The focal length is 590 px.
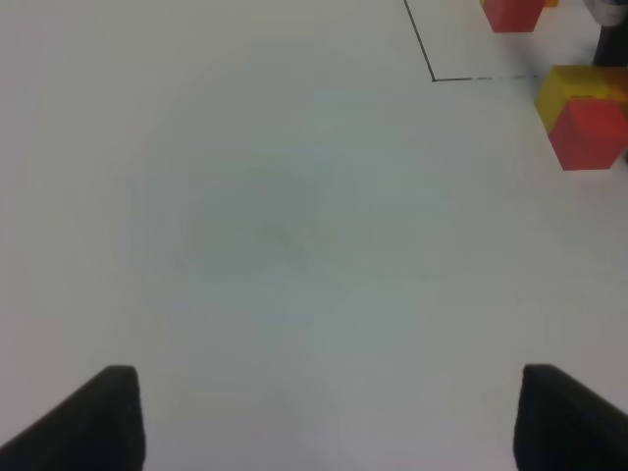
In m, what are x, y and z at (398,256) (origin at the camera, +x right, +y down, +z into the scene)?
(0.056, 0.012, 0.416)

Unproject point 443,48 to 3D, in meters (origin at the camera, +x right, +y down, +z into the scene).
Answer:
(0.113, -0.174, 0.547)

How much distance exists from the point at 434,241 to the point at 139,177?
22.1 cm

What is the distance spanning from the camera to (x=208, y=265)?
1.326 ft

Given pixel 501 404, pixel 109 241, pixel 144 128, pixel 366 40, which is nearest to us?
pixel 501 404

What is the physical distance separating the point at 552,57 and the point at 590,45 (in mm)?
43

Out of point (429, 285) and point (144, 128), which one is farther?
point (144, 128)

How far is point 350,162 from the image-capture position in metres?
0.463

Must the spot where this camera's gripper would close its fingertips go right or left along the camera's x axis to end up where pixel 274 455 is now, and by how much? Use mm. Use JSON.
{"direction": "left", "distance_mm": 29}

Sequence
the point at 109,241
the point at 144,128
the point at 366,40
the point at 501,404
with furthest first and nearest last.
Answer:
the point at 366,40
the point at 144,128
the point at 109,241
the point at 501,404

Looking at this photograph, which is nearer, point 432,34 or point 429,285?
point 429,285

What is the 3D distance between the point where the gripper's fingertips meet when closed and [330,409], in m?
0.243

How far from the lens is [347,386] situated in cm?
36.3

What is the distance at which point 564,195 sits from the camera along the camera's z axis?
456 mm

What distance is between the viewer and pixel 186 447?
0.339m

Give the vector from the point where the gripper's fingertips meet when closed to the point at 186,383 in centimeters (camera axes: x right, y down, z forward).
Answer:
(-8.3, 5.6, 23.4)

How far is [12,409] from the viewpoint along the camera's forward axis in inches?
13.65

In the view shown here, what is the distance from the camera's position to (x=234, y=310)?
38.6 centimetres

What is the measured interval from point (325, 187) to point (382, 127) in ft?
0.266

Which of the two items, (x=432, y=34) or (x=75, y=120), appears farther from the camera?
(x=432, y=34)

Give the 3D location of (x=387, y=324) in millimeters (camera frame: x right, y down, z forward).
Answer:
(44, 55, 388)

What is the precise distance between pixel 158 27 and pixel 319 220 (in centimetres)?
25.8

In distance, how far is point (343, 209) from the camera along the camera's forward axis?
0.436 meters

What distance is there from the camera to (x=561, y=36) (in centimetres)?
56.3

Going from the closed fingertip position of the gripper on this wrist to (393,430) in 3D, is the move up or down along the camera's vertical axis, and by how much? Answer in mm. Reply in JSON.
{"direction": "down", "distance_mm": 82}

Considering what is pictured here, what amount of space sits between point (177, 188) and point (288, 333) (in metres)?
0.142

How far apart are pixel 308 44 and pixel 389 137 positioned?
0.430ft
